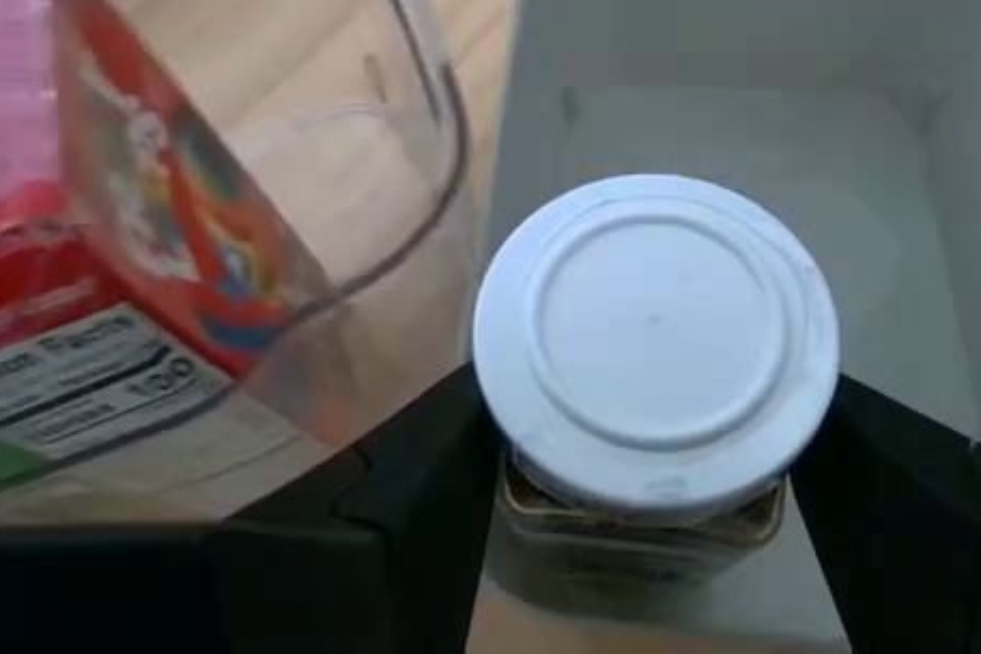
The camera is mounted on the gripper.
Query: Suppose a fan blew on the red carton seen at (104,269) from the side that faces the centre of the picture. Which way would it get pushed, right or left?
Result: left
Query: From which side should air be blown at the white lid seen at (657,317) to move it toward the photo's middle, left or right?
Result: right
Query: If a marble started at the white lid and rolled straight toward the left edge of the photo, would it cross the photo's centre line?
Result: yes
